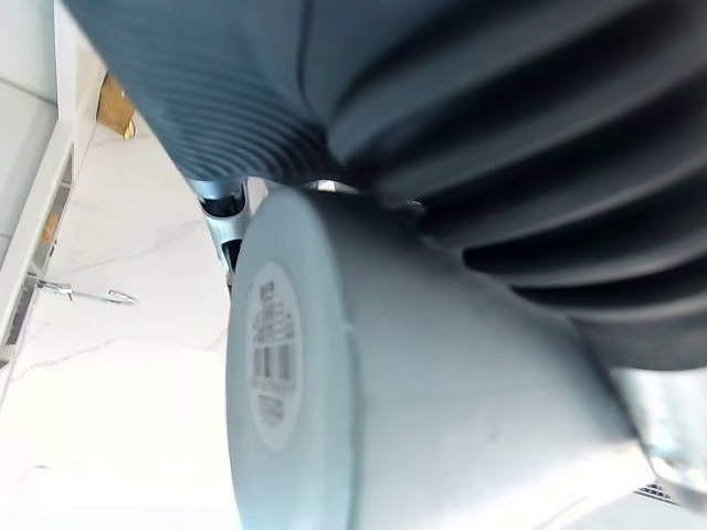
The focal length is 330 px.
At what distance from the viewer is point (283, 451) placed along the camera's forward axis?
0.263 ft

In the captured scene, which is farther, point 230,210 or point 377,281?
point 230,210

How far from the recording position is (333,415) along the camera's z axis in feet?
0.208

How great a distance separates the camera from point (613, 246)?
0.174 ft

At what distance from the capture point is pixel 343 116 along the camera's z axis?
0.062 m

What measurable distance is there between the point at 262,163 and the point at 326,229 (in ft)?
0.104

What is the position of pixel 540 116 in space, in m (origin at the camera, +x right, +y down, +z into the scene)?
(0.026, -0.023, 0.048)

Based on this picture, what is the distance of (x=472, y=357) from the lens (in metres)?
0.066

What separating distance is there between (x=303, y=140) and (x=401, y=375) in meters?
0.055

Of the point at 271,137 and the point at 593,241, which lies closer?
the point at 593,241

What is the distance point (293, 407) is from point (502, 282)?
0.053 m

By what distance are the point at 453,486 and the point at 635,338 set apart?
0.043 m

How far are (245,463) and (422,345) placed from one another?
73mm

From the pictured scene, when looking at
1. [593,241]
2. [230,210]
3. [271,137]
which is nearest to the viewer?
[593,241]

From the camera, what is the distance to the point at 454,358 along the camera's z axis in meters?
0.065

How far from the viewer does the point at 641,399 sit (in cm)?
6.7

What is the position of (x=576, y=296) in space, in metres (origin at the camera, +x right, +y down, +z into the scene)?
(0.040, 0.004, 0.062)

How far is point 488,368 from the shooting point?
6.7 centimetres

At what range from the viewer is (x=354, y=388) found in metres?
0.060

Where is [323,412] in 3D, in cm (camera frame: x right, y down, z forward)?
(-0.7, 2.7, 6.6)

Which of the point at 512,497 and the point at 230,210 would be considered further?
the point at 230,210

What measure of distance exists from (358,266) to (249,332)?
0.161ft

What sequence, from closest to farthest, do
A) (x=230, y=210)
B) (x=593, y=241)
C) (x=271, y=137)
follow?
(x=593, y=241) < (x=271, y=137) < (x=230, y=210)
